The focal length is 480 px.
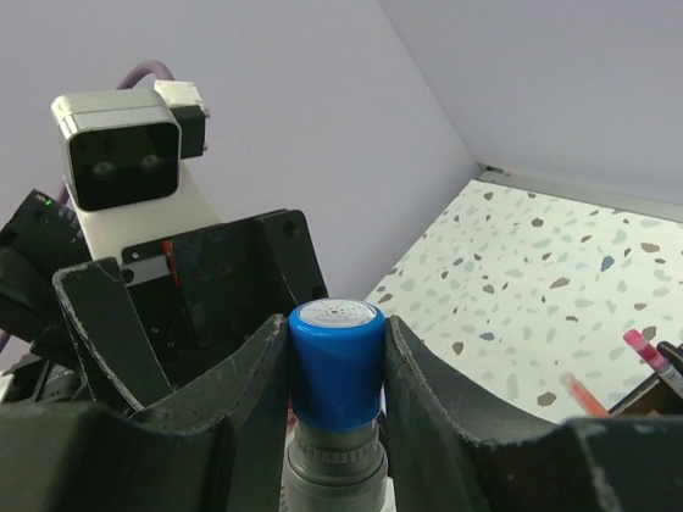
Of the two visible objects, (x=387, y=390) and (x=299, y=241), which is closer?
(x=387, y=390)

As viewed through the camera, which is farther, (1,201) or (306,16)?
(306,16)

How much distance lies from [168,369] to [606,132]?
533mm

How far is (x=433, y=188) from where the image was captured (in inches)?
31.77

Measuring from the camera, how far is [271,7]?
2.015ft

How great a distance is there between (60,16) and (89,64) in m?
0.052

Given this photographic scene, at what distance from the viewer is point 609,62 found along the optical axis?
1.506 ft

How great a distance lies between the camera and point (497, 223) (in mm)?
685

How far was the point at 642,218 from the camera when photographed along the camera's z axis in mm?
538

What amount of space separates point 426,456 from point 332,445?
2.18 inches

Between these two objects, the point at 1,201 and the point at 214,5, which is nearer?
the point at 1,201

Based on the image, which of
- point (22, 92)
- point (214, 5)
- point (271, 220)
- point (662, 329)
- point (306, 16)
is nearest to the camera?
point (271, 220)

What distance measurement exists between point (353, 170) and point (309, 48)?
18.1cm

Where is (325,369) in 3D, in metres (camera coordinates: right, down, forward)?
(-0.004, 0.030, 0.125)

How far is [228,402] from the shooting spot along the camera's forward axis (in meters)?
0.081

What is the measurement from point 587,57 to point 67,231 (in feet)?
1.582

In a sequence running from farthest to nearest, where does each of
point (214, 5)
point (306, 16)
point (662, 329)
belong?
point (306, 16) → point (214, 5) → point (662, 329)

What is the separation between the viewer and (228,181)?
25.72 inches

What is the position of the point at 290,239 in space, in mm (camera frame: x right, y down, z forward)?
(-22, -7, 214)

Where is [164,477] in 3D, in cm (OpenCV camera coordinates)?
(-1.8, 2.3, 4.9)

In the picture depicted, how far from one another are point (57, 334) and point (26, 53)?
0.414 meters

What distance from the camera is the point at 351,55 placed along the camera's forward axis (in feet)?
2.230

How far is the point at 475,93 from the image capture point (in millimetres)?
673
